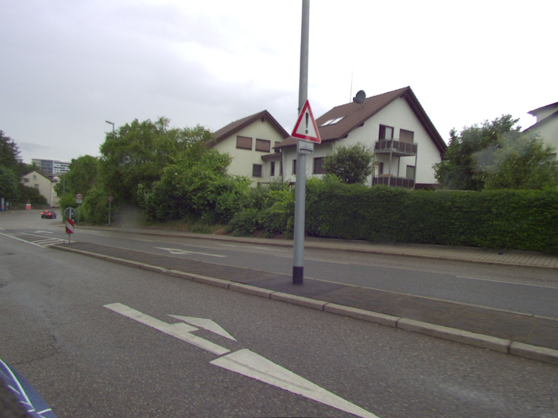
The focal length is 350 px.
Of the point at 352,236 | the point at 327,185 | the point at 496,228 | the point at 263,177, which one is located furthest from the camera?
the point at 263,177

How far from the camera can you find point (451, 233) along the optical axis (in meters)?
13.1

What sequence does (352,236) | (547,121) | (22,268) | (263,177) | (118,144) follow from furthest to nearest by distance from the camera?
(263,177) → (118,144) → (547,121) → (352,236) → (22,268)

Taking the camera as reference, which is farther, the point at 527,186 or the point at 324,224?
the point at 324,224

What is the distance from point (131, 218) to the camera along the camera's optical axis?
33229mm

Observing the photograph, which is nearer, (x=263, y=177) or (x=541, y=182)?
(x=541, y=182)

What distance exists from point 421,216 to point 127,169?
2617cm

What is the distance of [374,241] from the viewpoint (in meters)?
15.3

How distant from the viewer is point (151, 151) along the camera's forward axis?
31406 millimetres

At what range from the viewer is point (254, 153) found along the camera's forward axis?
40475 mm

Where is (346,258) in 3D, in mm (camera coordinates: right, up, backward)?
(2258, -1628, -11618)

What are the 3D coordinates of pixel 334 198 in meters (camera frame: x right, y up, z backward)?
(2.71, 0.48, -16.73)

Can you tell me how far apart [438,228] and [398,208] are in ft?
5.95

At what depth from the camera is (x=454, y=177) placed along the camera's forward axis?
21918 millimetres

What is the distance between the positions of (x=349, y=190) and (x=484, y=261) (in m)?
6.90

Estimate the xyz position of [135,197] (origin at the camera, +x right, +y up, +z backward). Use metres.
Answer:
(-12.60, 0.98, -31.17)

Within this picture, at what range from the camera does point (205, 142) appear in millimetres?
29346

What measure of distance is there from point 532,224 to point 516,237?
63 cm

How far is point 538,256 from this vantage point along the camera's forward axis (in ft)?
36.0

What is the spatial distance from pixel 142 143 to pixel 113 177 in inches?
153

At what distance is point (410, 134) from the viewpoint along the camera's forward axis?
3085cm

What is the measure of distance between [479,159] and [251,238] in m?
14.1
